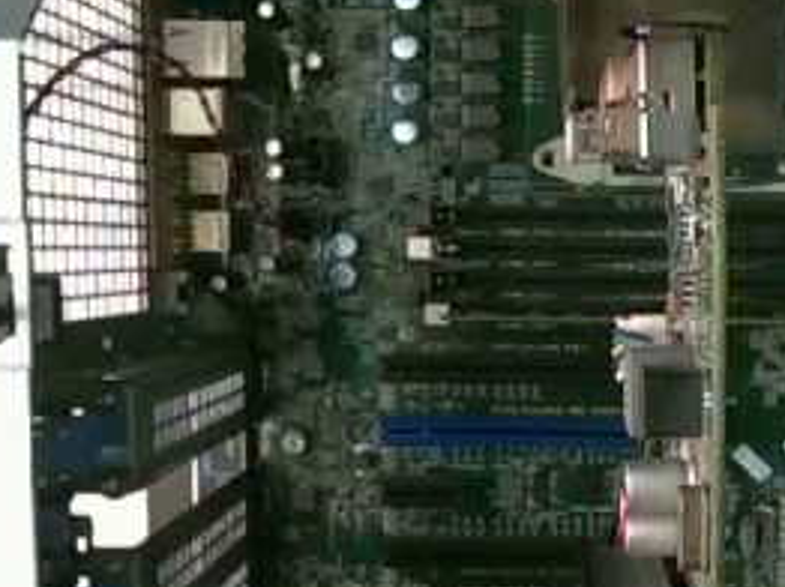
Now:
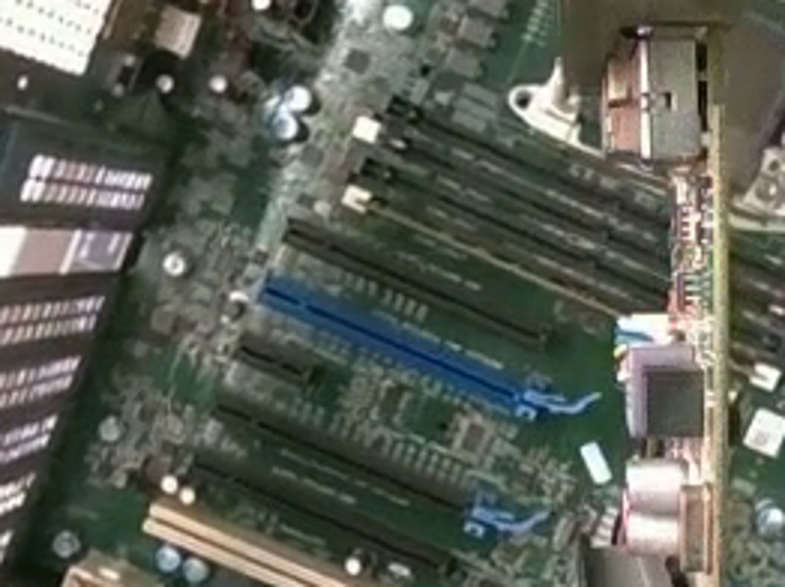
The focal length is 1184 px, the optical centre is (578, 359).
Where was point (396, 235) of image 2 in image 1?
[483, 331]
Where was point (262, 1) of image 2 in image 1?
[274, 171]
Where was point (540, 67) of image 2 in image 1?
[551, 122]
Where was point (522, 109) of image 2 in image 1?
[550, 167]
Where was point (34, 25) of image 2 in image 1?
[97, 287]
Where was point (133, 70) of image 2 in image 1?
[188, 284]
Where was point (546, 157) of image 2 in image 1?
[591, 202]
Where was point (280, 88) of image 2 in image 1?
[321, 242]
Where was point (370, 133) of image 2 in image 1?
[423, 249]
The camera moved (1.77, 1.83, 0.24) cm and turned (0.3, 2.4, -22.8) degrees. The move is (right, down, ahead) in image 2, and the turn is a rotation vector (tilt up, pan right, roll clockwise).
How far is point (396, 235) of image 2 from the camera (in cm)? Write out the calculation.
In image 1: (483, 331)
Lens distortion: small
With the camera's turn undone = (483, 331) rotated by (-0.3, -2.4, 22.8) degrees = (451, 292)
Disparity in y = 292 - 235 = 57 px
Pixels from centre = 292 - 359 = -67 px
Depth = (focal length · move down - pixels from centre · move ahead) / disparity = (1184 · 1.83 - (-67) · 0.24) / 57 = (2166.72 - (-16.08)) / 57 = 2182.8 / 57 = 38.3 cm
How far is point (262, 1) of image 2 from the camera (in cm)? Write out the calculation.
In image 1: (274, 171)
Lens distortion: small
With the camera's turn undone = (274, 171) rotated by (-0.3, -2.4, 22.8) degrees = (319, 62)
Disparity in y = 62 - 1 = 61 px
Pixels from centre = 62 - 359 = -297 px
Depth = (focal length · move down - pixels from centre · move ahead) / disparity = (1184 · 1.83 - (-297) · 0.24) / 61 = (2166.72 - (-71.28)) / 61 = 2238 / 61 = 36.7 cm
